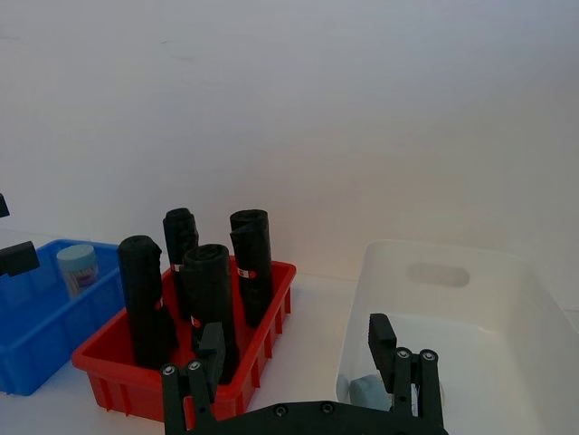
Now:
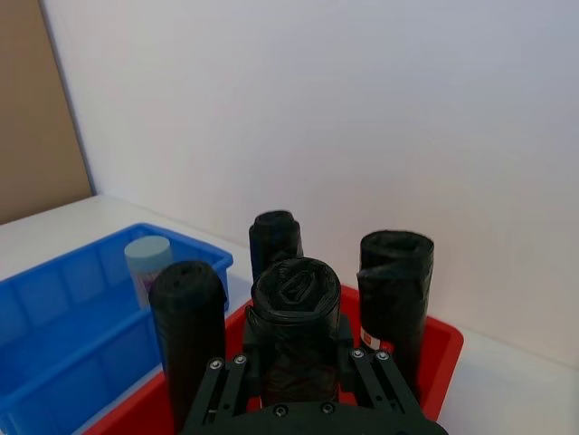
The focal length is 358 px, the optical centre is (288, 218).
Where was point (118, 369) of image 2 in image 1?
[75, 332]
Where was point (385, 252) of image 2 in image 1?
[243, 220]
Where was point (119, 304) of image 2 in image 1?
[50, 304]
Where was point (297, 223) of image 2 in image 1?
[191, 214]
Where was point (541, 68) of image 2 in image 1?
[315, 119]
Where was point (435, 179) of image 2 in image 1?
[274, 183]
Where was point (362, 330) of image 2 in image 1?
[238, 268]
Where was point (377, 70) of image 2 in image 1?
[231, 118]
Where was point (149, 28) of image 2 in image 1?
[47, 81]
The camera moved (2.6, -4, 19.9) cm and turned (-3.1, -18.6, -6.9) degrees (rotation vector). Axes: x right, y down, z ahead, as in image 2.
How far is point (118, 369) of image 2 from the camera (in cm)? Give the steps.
In image 1: (75, 332)
Lens distortion: small
Without the rotation = (75, 332) rotated by (3.1, 18.6, 6.9) degrees = (203, 282)
Shift in y = 282 - 369 = -87 px
Pixels from centre = 282 - 218 = 64 px
Depth = (focal length * move down - pixels from centre * move ahead) / shift = (358 * (-4) - 64 * 19.9) / (-87) = (-1432 - 1273.6) / (-87) = -2705.6 / (-87) = 31.1 cm
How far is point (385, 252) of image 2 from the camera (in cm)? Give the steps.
In image 1: (243, 220)
Lens distortion: small
Without the rotation = (243, 220) rotated by (3.1, 18.6, 6.9) degrees = (361, 202)
Shift in y = 202 - 252 = -50 px
Pixels from centre = 202 - 218 = -16 px
Depth = (focal length * move down - pixels from centre * move ahead) / shift = (358 * (-4) - (-16) * 19.9) / (-50) = (-1432 - (-318.4)) / (-50) = -1113.6 / (-50) = 22.3 cm
